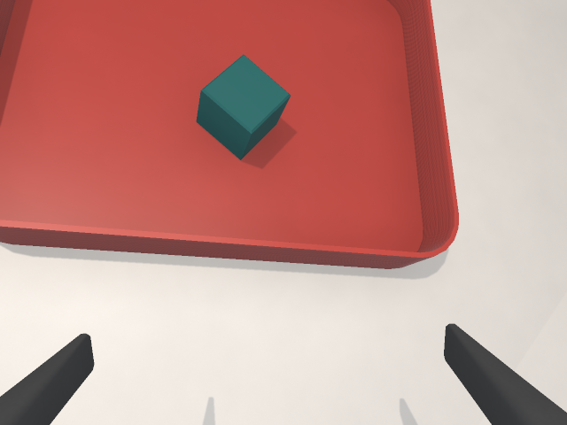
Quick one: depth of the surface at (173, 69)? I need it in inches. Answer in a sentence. Looking through the camera, the surface at (173, 69) is about 11.8 in away.
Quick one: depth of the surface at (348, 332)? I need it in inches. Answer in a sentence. Looking through the camera, the surface at (348, 332) is about 10.9 in away.
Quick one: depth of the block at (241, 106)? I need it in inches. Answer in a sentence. Looking through the camera, the block at (241, 106) is about 10.1 in away.
